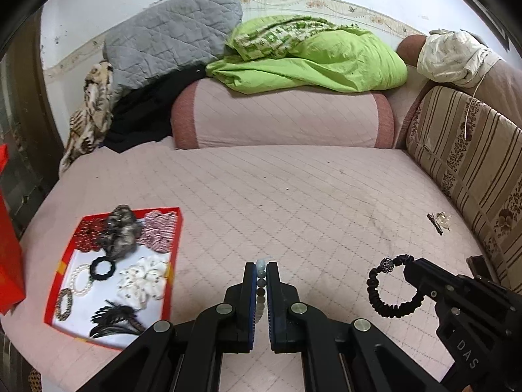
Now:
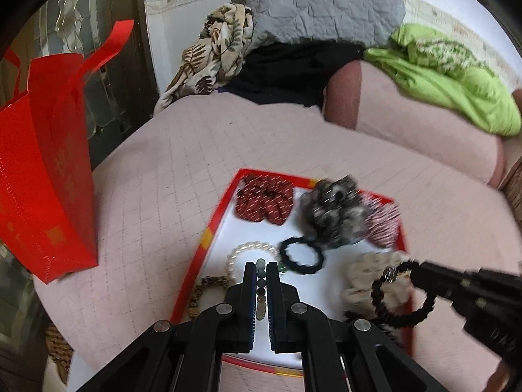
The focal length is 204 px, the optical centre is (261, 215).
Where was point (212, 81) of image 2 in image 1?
[90, 141]
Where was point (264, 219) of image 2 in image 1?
[91, 249]
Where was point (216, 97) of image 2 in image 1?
[95, 153]
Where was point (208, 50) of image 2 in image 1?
[84, 114]
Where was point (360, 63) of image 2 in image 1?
[197, 83]
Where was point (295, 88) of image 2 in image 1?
[147, 127]
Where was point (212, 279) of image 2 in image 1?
[65, 292]
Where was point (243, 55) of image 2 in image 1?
[110, 109]
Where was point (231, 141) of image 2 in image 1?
[92, 194]
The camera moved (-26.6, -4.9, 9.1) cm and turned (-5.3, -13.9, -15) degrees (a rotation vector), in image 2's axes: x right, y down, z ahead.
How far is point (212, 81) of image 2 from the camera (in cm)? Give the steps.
In image 1: (90, 141)
Lens distortion: too large to triangulate
Depth by eye: about 57.3 cm
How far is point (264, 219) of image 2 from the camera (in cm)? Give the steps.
In image 1: (91, 249)
Lens distortion: too large to triangulate
Depth by eye: about 28.2 cm
